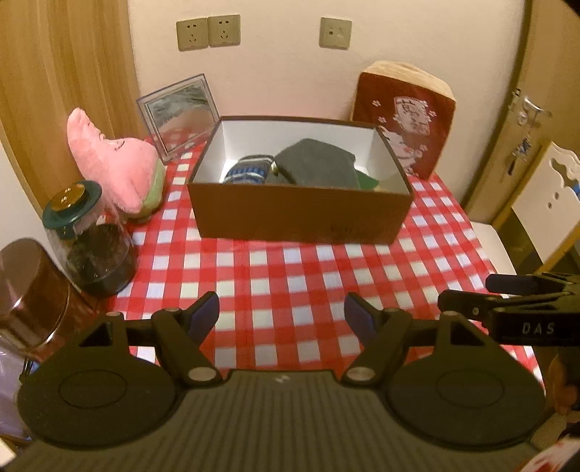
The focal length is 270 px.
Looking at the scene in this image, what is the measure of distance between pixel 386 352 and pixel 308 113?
78.7 cm

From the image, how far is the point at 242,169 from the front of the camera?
1.715 ft

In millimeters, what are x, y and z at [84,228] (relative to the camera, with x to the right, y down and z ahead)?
(-253, -3, 280)

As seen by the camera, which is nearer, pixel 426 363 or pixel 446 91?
pixel 426 363

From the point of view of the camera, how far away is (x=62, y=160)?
347 mm

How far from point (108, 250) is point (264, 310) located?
0.24m

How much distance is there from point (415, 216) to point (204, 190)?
1.349ft

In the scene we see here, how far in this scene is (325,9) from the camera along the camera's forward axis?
0.53m

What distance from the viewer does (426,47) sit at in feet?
1.93

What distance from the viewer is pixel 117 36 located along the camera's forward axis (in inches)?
17.25

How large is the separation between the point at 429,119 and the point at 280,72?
41.4cm

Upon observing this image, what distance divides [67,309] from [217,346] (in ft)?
0.64

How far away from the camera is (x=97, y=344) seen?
0.07 m

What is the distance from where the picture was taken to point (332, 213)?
1.319 feet

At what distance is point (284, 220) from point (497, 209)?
1.11 metres

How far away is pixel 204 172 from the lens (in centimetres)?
44.4

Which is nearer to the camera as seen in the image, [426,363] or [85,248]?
[426,363]

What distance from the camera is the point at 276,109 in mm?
739

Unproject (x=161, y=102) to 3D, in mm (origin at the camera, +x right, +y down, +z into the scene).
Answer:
(-285, -302, 543)

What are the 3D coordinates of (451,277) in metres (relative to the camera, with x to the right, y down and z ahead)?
(0.302, 0.084, 0.405)

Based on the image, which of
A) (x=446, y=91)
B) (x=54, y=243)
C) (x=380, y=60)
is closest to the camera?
(x=54, y=243)

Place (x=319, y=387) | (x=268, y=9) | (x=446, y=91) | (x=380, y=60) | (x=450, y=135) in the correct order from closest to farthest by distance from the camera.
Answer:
(x=319, y=387) → (x=446, y=91) → (x=268, y=9) → (x=380, y=60) → (x=450, y=135)

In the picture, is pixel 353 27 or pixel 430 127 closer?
pixel 430 127
